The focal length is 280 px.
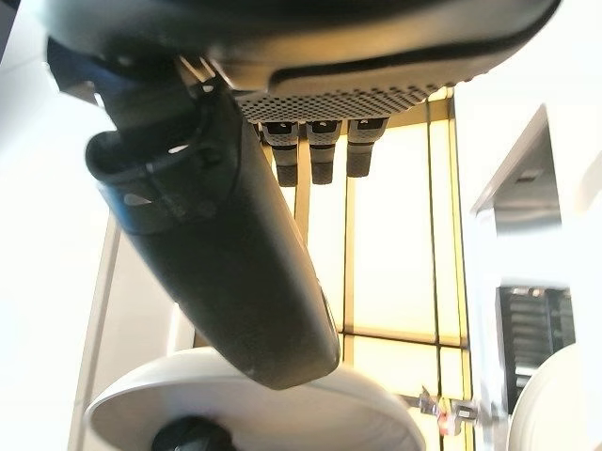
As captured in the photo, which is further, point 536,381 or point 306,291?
point 536,381

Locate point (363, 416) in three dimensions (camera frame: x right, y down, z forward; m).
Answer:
(0.046, 0.134, 0.210)

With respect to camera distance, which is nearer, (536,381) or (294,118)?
(294,118)

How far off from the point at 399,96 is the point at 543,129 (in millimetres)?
259

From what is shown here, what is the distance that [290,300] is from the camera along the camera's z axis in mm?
75

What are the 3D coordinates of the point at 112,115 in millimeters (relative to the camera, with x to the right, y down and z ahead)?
(-32, -20, 48)

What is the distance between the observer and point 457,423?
1.818ft

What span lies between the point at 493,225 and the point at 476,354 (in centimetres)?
24.5

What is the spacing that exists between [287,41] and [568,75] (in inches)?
9.48

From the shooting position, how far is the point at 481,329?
53.1cm

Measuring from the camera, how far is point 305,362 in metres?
0.093

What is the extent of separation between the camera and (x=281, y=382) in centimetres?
9.7

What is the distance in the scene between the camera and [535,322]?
46.2 cm

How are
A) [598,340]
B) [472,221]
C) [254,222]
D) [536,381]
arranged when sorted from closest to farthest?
[254,222] → [598,340] → [536,381] → [472,221]

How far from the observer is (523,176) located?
324 millimetres

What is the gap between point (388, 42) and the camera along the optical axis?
0.142ft

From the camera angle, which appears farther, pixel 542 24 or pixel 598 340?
pixel 598 340

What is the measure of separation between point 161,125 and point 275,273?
3.8 cm

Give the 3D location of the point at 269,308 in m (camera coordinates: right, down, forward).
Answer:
(-0.008, 0.019, 0.074)

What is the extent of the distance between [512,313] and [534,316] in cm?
3.2

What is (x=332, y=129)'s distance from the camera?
0.141 m

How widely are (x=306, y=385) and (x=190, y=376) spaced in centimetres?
7.3

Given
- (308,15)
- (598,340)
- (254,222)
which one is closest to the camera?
(308,15)
